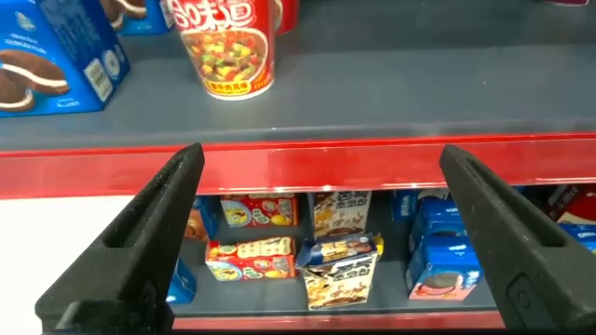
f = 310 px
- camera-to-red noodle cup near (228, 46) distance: 214 millimeters
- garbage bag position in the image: can't see any garbage bag
